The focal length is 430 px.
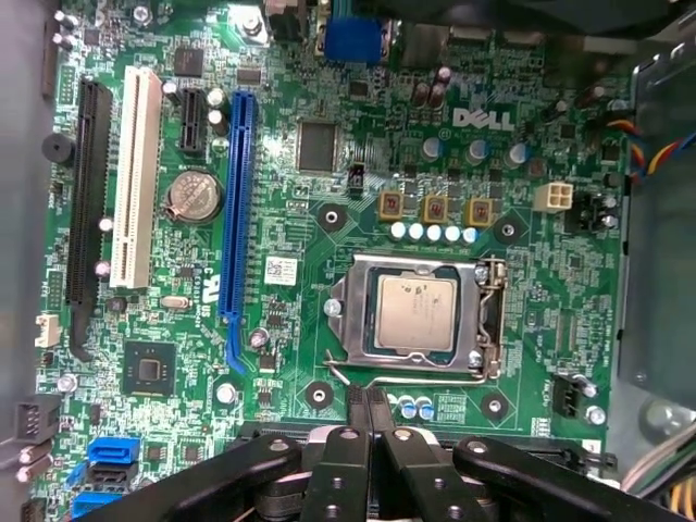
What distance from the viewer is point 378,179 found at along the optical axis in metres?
0.18

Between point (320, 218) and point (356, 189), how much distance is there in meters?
0.02

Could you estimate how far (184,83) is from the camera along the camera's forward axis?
0.18m

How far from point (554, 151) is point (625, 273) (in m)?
0.06

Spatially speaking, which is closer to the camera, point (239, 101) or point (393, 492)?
point (393, 492)

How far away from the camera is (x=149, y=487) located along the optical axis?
86mm

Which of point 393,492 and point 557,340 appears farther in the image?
point 557,340

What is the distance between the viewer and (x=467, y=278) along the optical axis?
180mm

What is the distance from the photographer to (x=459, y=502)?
0.264ft

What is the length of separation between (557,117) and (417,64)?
64mm

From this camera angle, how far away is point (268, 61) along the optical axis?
0.596 feet

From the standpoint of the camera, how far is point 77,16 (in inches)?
7.08

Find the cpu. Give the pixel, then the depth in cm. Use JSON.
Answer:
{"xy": [415, 311], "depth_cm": 17.8}

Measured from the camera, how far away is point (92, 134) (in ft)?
0.56

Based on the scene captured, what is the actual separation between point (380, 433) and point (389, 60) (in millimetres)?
148

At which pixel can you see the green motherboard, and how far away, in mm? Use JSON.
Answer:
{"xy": [284, 315], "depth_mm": 182}

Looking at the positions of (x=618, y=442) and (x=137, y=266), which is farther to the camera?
(x=618, y=442)

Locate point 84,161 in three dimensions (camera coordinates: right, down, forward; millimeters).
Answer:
(-104, -43, 169)

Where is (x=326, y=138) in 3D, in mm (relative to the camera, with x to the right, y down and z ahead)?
(-8, -55, 182)
